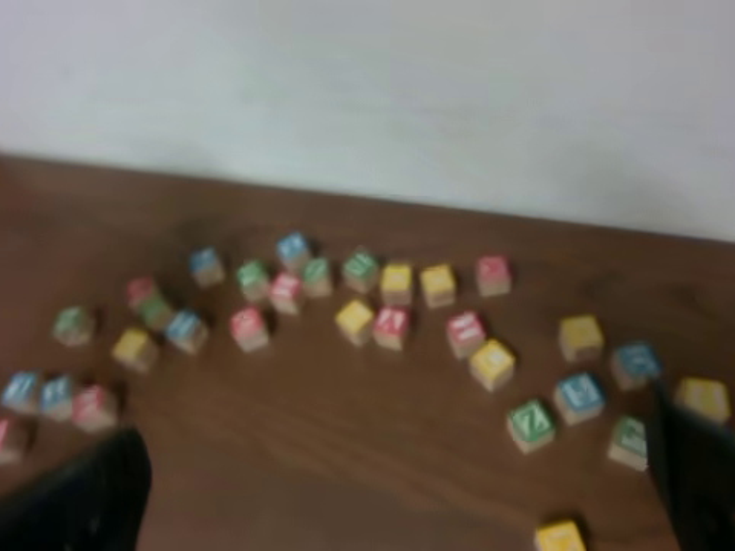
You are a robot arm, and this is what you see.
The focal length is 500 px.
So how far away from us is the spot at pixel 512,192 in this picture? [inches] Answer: 22.9 inches.
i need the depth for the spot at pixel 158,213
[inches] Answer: 28.7 inches.
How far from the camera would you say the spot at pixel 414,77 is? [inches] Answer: 19.7 inches.
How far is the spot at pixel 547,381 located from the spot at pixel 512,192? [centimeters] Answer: 22.9 centimeters.
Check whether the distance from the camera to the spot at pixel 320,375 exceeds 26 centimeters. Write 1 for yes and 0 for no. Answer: 1
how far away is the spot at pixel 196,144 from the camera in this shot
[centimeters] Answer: 71.1 centimeters.
